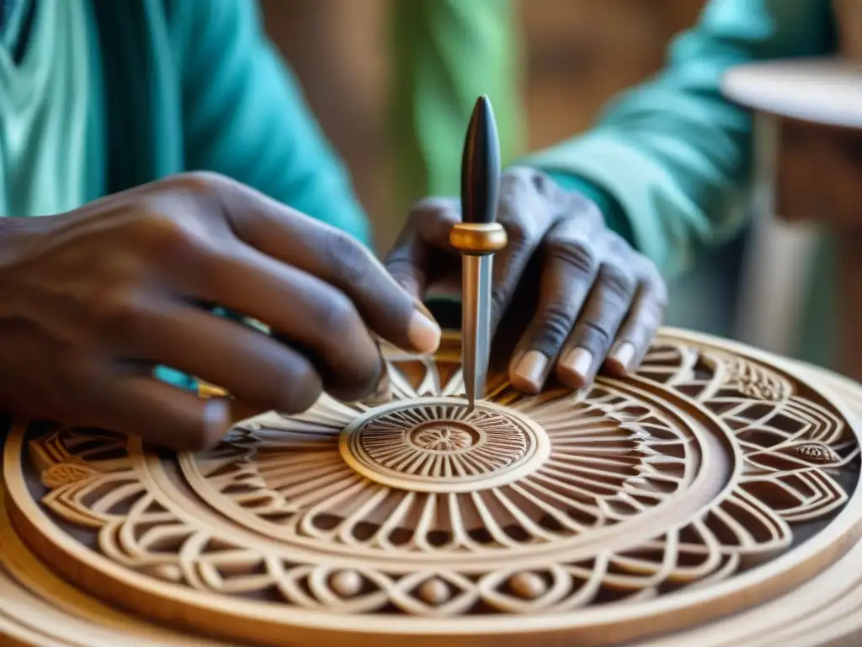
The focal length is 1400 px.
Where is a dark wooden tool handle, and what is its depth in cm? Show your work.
Location: (480, 166)
Opposite edges: (478, 222), (483, 95)
Size in pixels = √((483 − 478)² + (222 − 95)²) = 127 px
Real size ≈ 5.5 cm
Distance from the camera = focal length × real size / size in pixels = 1400 × 5.5 / 127 = 60.6 cm
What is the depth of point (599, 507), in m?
0.576
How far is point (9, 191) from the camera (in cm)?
86.1
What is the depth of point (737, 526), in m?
0.562
